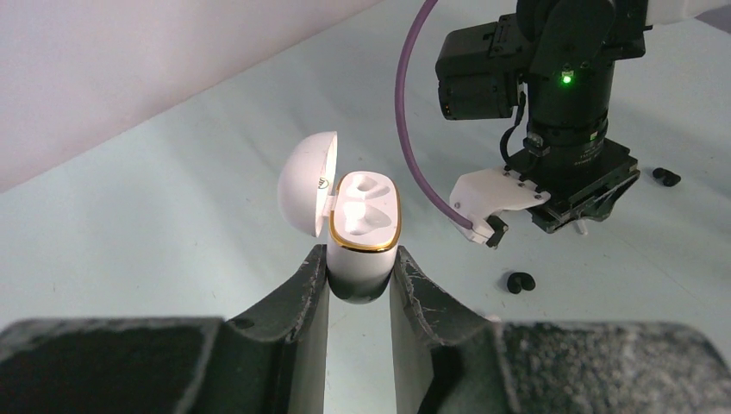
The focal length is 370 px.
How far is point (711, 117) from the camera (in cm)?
47.9
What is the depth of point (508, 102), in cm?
27.7
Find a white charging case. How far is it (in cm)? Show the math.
Location: (359, 210)
Endpoints: (300, 142), (388, 276)
Span in the image = sqrt((388 - 300)**2 + (276 - 142)**2) = 160 px
Real span ~ 5.0 cm
Depth = focal length * real span / span in the image = 370 * 5.0 / 160 = 11.6 cm
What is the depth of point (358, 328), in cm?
36.2
